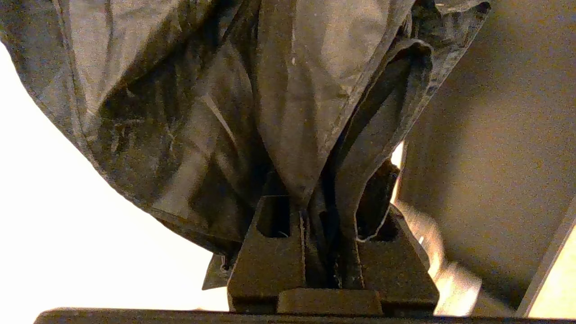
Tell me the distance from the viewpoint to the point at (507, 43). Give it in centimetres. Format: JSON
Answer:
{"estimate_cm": 43.2}
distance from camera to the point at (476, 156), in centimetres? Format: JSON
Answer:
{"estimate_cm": 51.5}
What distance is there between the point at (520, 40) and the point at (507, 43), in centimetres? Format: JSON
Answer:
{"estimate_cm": 1.6}
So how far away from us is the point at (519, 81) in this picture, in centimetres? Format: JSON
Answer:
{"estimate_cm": 43.6}
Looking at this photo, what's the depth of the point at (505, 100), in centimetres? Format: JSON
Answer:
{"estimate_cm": 45.7}
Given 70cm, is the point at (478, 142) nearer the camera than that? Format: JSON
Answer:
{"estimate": true}
